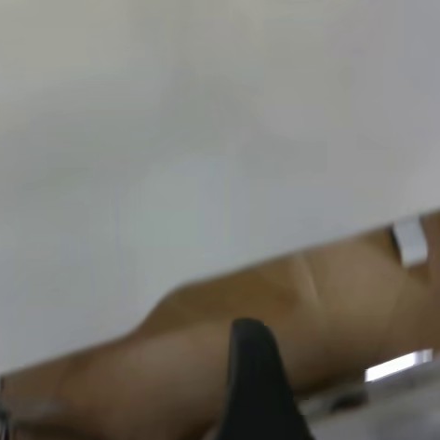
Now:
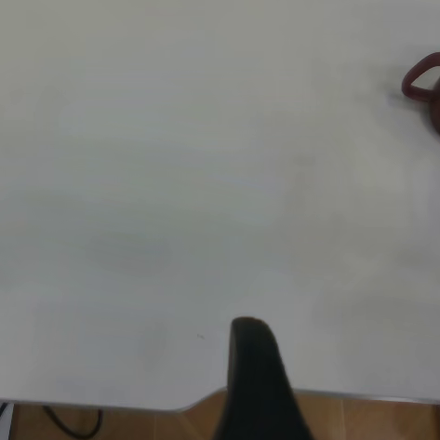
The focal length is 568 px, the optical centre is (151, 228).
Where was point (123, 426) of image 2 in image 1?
hidden
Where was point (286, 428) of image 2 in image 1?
on the gripper
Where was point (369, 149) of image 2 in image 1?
out of view
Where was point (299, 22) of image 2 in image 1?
out of view
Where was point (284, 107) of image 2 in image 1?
out of view
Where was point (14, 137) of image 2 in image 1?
out of view
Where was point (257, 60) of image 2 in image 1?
out of view
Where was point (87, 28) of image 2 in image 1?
out of view
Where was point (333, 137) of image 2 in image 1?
out of view
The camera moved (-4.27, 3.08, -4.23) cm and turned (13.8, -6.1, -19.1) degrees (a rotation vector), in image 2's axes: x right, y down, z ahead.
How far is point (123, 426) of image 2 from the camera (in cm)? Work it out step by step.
In image 1: hidden, so can't triangulate
Depth ~ 109.7 cm
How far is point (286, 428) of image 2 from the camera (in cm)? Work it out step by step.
In image 1: it moves with the camera, so can't triangulate
Depth ~ 8.4 cm
